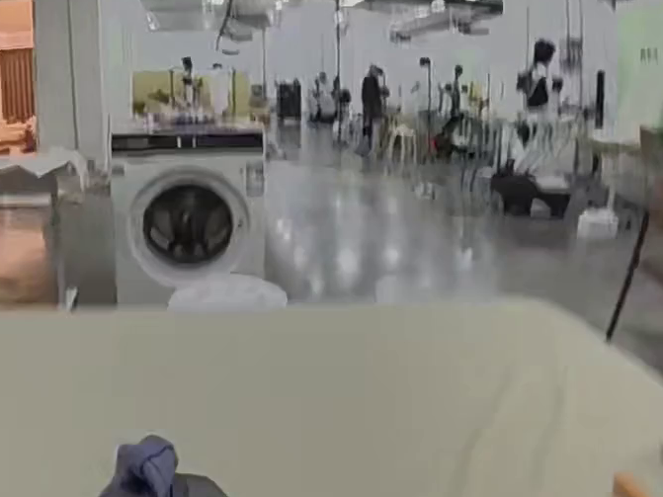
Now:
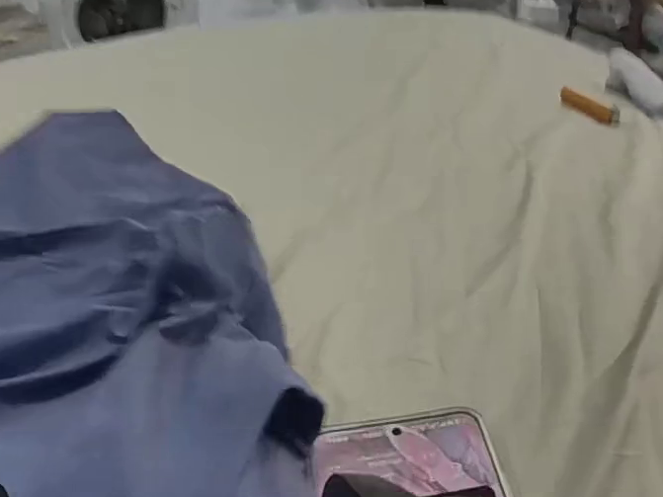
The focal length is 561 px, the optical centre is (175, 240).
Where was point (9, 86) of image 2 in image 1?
[77, 362]
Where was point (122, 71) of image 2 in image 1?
[191, 366]
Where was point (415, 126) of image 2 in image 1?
out of view
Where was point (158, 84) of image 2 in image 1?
[223, 418]
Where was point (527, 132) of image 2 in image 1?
out of view
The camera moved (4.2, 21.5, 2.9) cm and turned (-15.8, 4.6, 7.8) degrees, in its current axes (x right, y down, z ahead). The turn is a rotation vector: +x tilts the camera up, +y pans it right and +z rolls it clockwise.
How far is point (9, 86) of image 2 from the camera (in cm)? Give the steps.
In image 1: (77, 362)
Lens distortion: too large to triangulate
Depth ≈ 79.5 cm
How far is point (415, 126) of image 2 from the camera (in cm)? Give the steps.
In image 1: out of view, so can't triangulate
Depth ≈ 46.2 cm
